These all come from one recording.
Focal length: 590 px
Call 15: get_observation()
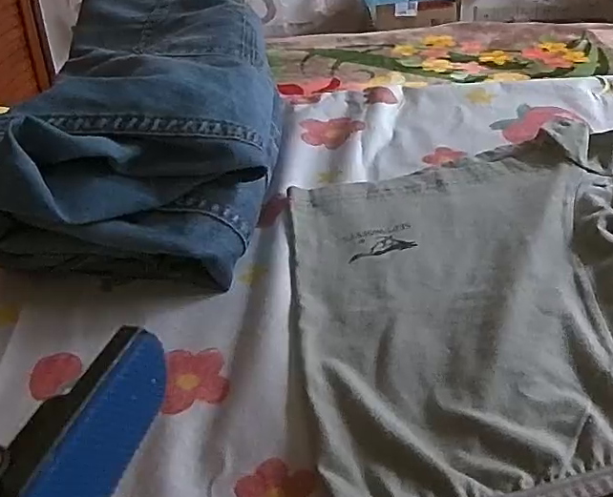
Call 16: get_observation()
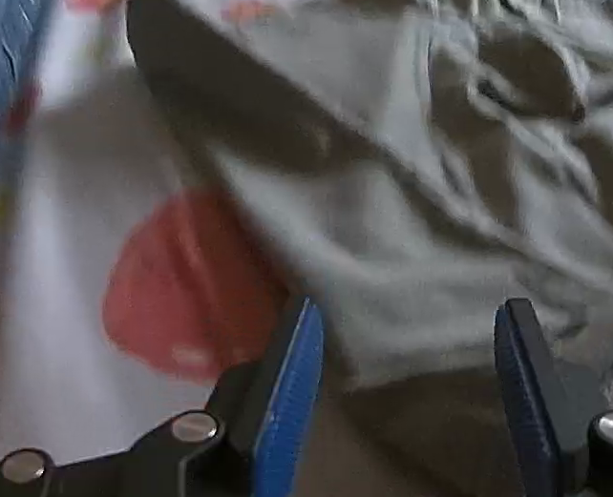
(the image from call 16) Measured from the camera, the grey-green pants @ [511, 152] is 8.4 inches away.
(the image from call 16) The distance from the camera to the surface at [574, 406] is 3.1 inches.
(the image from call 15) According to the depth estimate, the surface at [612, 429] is 8.5 inches from the camera.
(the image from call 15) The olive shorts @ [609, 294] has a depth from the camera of 10.9 inches.
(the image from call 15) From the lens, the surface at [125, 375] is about 4.0 inches away.
